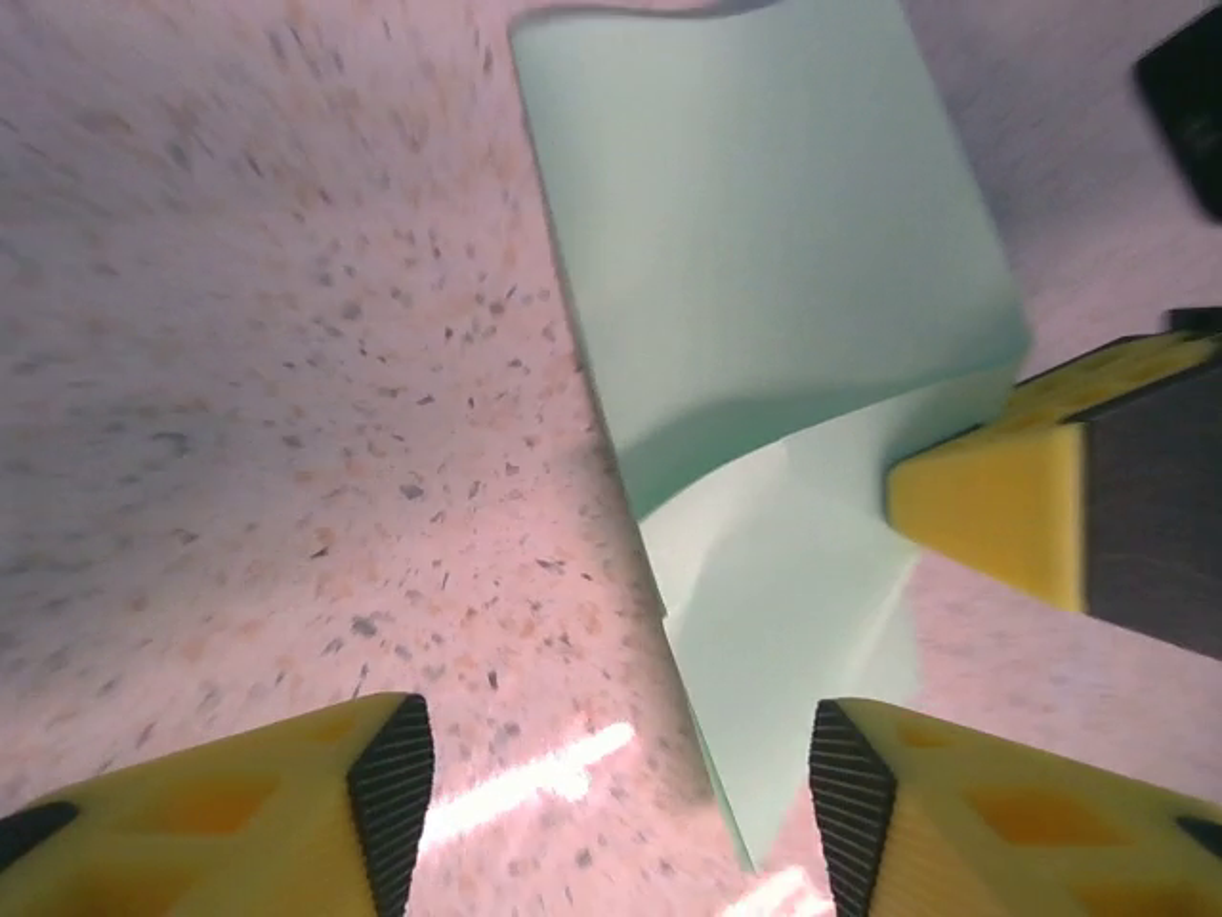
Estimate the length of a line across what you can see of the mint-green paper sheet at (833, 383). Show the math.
True size ≈ 9.6 cm
Edges: (616, 448), (1024, 327)
Size in pixels = √((1024 - 616)² + (448 - 327)²) = 426 px
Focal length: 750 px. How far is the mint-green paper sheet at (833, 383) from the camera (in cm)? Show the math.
Depth = focal length · true size / size in pixels = 750 · 9.6 / 426 = 16.9 cm
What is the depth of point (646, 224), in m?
0.17
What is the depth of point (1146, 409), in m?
0.12
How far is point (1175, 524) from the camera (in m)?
0.13
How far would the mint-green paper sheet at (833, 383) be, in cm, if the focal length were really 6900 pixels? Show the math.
Depth = focal length · true size / size in pixels = 6900 · 9.6 / 426 = 155.5 cm
